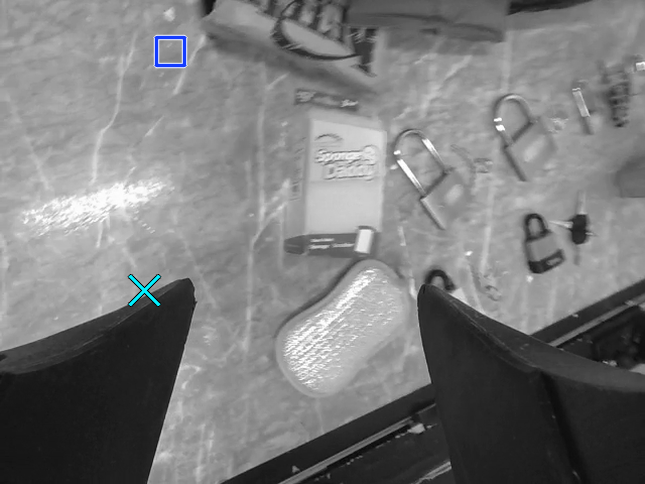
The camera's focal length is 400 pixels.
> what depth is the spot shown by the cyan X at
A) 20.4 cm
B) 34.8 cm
B
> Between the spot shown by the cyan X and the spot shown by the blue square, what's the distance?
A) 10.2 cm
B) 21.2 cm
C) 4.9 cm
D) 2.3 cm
B
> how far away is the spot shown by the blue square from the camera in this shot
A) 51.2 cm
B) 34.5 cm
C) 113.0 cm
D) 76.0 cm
B
